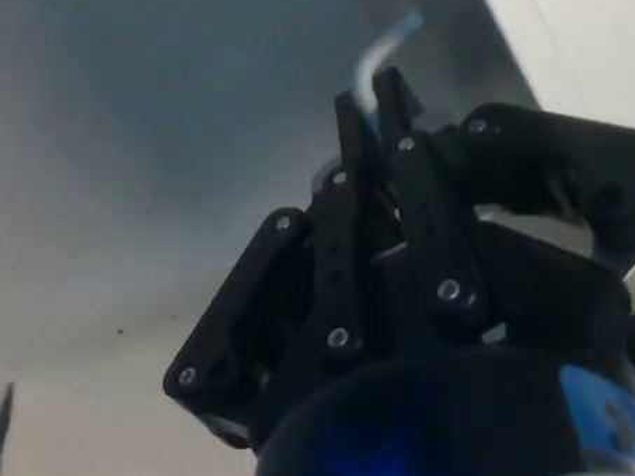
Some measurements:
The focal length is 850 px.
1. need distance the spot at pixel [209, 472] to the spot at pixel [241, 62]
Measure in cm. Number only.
27.6
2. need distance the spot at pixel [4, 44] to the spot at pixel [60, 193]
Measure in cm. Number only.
8.8
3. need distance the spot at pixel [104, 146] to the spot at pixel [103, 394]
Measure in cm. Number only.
15.8
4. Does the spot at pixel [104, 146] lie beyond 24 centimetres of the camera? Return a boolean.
true
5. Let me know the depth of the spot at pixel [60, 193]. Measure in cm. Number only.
49.0
